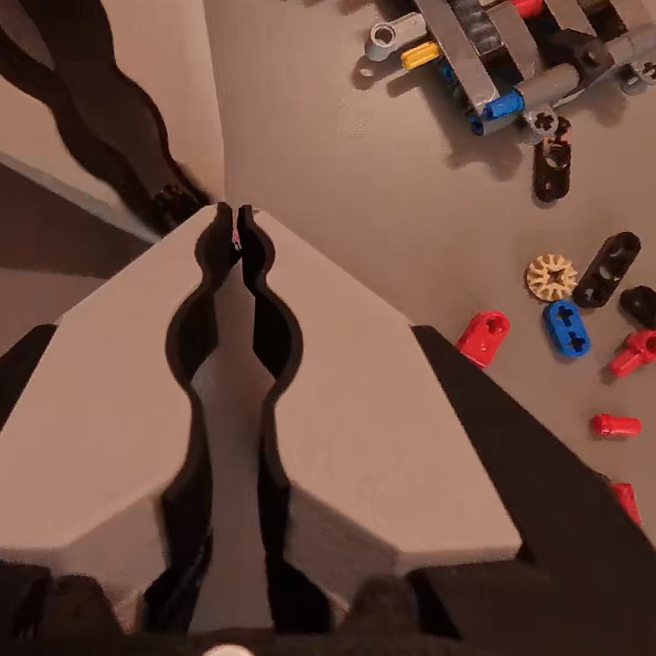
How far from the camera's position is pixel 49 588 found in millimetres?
60

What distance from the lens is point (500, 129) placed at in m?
0.177

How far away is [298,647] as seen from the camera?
0.181 feet

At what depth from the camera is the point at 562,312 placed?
0.177 meters

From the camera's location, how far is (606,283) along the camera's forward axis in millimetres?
175

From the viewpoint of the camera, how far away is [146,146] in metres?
0.164

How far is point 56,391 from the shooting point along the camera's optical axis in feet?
0.258

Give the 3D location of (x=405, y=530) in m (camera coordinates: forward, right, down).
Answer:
(0.070, 0.007, 0.022)

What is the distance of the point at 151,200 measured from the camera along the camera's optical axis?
0.149m

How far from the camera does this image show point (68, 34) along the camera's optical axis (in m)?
0.161
